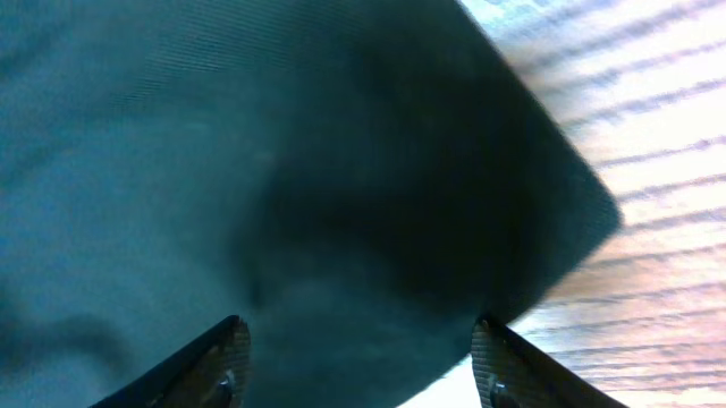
Q1. How far sideways must you move the gripper to be aligned with the black garment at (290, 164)?
A1. 1.9 cm left

Q2. Moving forward 1 cm along where it's aimed, does the hand stay short of the black garment? (yes/no)
A2. yes

